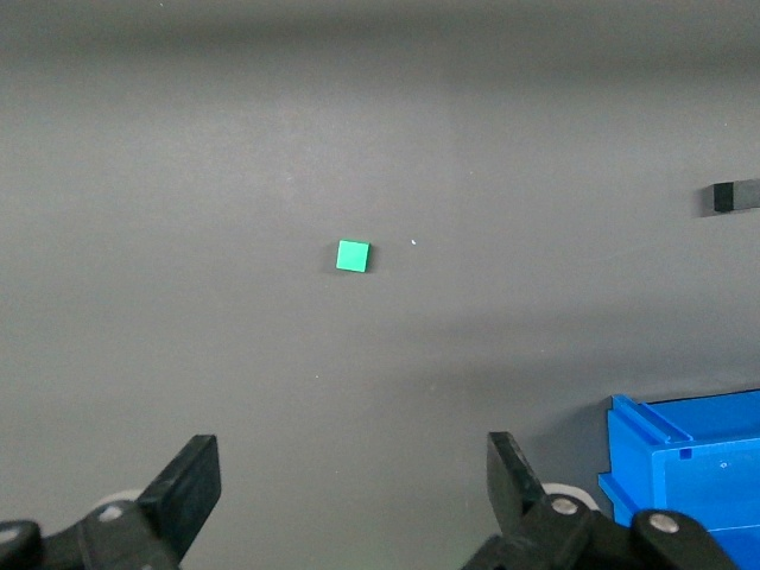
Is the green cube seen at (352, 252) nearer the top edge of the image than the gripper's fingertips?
Yes.
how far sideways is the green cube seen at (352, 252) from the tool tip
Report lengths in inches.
For the green cube seen at (352, 252): 1.2 in left.
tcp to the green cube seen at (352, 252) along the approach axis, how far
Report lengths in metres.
Roughly 0.433 m ahead of the tips.
